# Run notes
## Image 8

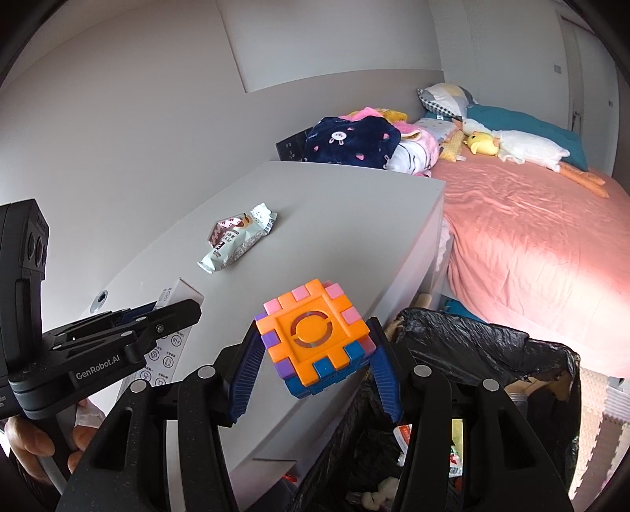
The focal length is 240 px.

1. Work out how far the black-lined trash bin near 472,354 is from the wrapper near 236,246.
In the real scene, the black-lined trash bin near 472,354 and the wrapper near 236,246 are separated by 0.380 m, point to point.
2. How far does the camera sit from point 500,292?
From where the picture was taken, point 500,292 is about 0.689 m away.
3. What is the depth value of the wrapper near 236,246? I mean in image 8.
The camera sees the wrapper near 236,246 at a depth of 0.330 m.
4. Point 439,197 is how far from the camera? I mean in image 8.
Looking through the camera, point 439,197 is about 0.354 m away.
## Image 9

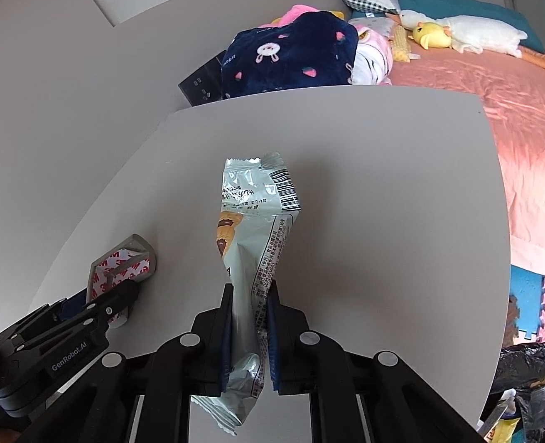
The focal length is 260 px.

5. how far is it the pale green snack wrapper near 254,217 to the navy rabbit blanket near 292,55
The segment joining the pale green snack wrapper near 254,217 and the navy rabbit blanket near 292,55 has a length of 0.384 m.
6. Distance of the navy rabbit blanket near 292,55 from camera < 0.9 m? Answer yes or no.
yes
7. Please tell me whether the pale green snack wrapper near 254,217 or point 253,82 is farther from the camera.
Of the pair the pale green snack wrapper near 254,217 and point 253,82, the one farther out is point 253,82.
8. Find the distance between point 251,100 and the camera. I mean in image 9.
The picture puts point 251,100 at a depth of 0.322 m.
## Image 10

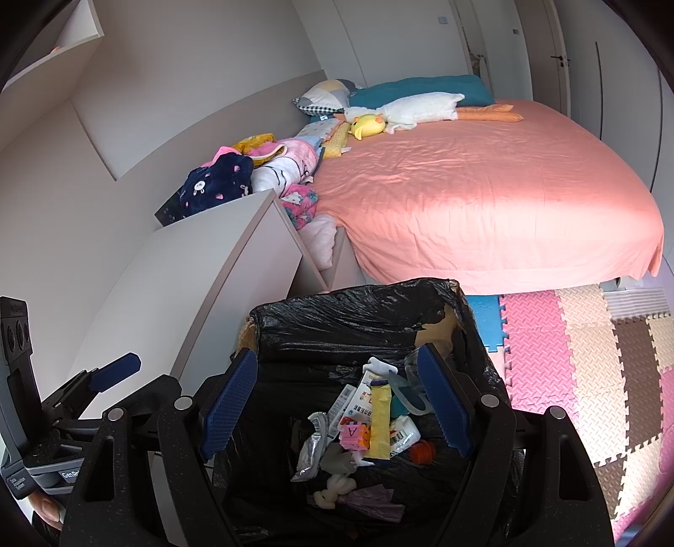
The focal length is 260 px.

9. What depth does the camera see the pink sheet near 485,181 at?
From the viewpoint of this photo, the pink sheet near 485,181 is 0.750 m away.
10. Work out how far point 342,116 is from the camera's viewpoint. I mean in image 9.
The scene depth at point 342,116 is 0.225 m.
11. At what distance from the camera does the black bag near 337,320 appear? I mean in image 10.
The estimated depth of the black bag near 337,320 from the camera is 0.369 m.
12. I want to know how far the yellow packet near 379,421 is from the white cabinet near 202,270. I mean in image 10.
The distance of the yellow packet near 379,421 from the white cabinet near 202,270 is about 0.372 m.
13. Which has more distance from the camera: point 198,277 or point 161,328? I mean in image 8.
When point 161,328 and point 198,277 are compared by camera distance, the farther is point 198,277.
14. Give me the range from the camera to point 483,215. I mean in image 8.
As far as I can tell, point 483,215 is 0.699 m from the camera.
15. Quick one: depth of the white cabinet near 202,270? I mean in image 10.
Relative to the camera, the white cabinet near 202,270 sits at a depth of 0.370 m.
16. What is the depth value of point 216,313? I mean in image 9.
The distance from the camera to point 216,313 is 0.092 m.
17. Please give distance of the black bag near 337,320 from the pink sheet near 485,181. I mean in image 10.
Measured point to point, the black bag near 337,320 and the pink sheet near 485,181 are 0.762 m apart.
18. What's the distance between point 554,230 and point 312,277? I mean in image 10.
The Euclidean distance from point 554,230 to point 312,277 measures 0.810 m.
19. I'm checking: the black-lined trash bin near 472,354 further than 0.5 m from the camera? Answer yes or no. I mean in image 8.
no
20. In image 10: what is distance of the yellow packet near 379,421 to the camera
The estimated depth of the yellow packet near 379,421 from the camera is 0.369 m.
